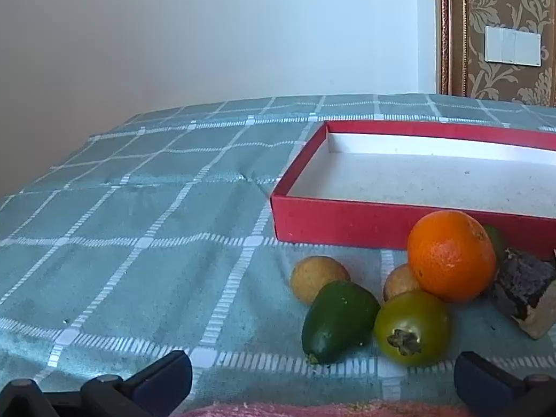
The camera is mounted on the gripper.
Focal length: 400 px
Suppose a robot drags the big orange seen at (451, 253) a little to the left. Relative to the image, is that toward the centre or away from the centre? Answer: toward the centre
After a quarter turn clockwise, is the big orange seen at (451, 253) below or above the avocado seen at (341, 315)? Answer: below
